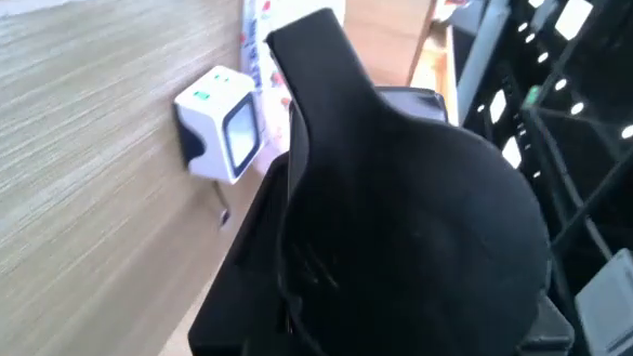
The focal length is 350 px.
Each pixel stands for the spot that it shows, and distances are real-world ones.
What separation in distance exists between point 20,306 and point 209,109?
0.779 ft

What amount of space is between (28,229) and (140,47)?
175 millimetres

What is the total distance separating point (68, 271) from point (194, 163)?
17.5 cm

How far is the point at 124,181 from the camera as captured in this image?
0.352 meters

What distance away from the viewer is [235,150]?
44.0cm

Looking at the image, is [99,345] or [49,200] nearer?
[49,200]

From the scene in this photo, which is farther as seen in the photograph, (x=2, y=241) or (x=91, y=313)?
(x=91, y=313)

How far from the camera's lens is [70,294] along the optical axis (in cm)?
32.6

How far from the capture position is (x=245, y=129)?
17.92 inches

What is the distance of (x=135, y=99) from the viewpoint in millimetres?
334

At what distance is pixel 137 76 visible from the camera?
1.077 ft

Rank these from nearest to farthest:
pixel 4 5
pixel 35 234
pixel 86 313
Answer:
pixel 4 5
pixel 35 234
pixel 86 313

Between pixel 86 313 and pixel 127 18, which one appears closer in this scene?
pixel 127 18

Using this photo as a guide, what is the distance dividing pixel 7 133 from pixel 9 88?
2.9cm

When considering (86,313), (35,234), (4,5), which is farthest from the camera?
(86,313)

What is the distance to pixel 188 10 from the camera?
37.2 cm

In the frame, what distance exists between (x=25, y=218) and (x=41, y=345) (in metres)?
0.131

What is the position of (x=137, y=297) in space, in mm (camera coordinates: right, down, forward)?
(-221, 148, 439)

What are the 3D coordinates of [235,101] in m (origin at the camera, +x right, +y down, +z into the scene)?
(-0.094, -0.090, 0.416)

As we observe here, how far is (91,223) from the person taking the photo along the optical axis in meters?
0.325

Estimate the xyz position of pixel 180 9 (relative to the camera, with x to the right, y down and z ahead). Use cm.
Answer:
(-13.6, -17.0, 35.8)

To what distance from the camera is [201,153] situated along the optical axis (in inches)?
16.78

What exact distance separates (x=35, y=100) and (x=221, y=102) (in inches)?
7.17
